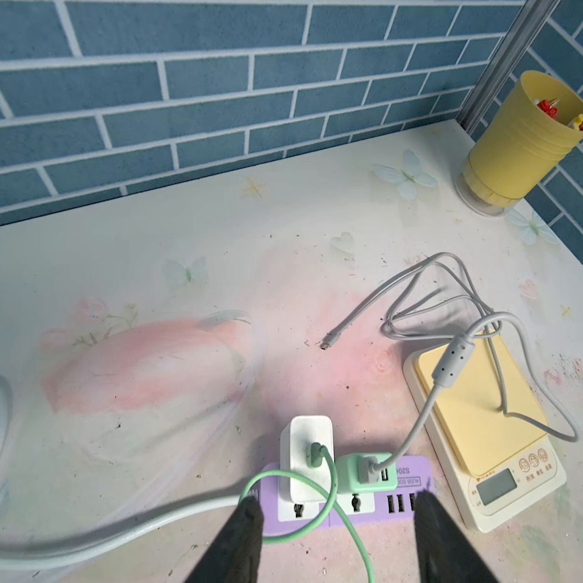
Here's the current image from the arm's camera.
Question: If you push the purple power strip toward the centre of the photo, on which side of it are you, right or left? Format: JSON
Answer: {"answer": "right"}

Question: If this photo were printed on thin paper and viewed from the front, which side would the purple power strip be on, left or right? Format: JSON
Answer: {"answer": "right"}

